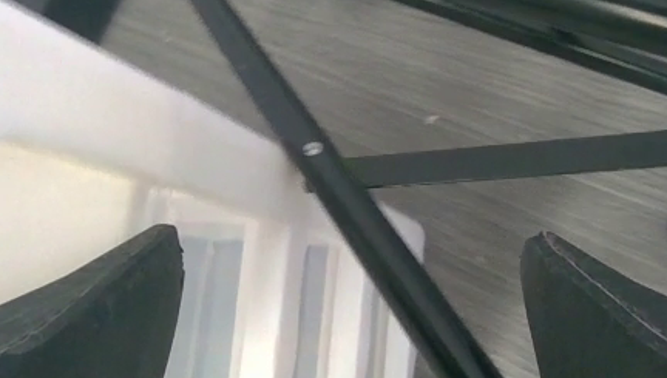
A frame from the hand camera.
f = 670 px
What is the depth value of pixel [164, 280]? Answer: 13.8 centimeters
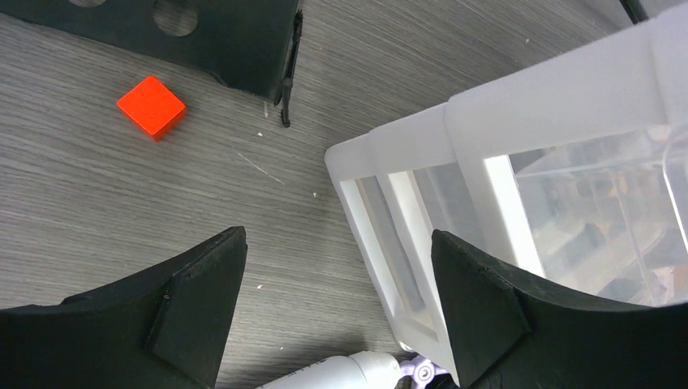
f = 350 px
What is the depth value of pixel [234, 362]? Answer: 22.4 centimeters
